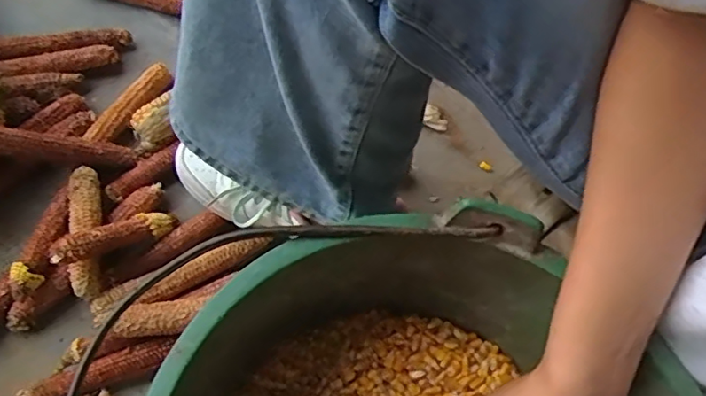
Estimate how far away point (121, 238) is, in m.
0.539
